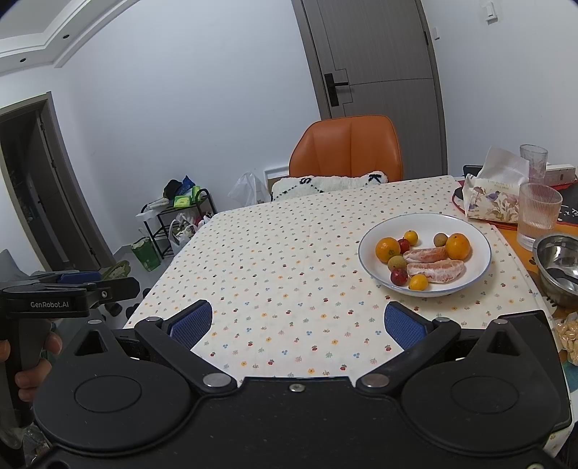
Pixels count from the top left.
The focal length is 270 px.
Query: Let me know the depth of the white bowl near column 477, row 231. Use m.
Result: Roughly 0.364 meters.
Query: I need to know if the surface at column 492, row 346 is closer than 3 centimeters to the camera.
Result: No.
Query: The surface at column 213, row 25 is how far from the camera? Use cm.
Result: That's 143.1 centimeters.
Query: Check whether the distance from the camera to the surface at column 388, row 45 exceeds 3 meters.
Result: No.
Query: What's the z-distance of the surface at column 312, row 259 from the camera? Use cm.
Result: I'd estimate 48.1 centimeters.
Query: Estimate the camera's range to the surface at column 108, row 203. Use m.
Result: That's 2.305 meters.
